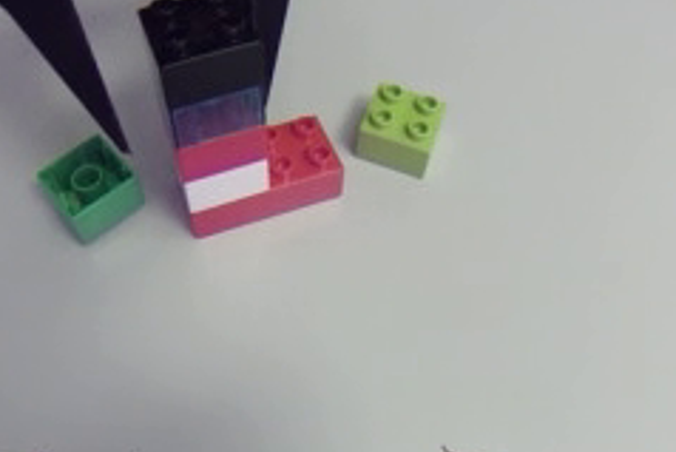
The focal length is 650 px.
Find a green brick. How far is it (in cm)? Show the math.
Position in the image: (89, 183)
Edge pixels: (61, 209), (127, 165)
Size in pixels = √((127 - 61)² + (209 - 165)²) = 79 px
True size ≈ 3.3 cm
Depth = focal length · true size / size in pixels = 650 · 3.3 / 79 = 27.2 cm
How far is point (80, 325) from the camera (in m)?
0.245
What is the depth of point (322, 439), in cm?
22.3
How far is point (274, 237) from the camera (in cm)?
25.8
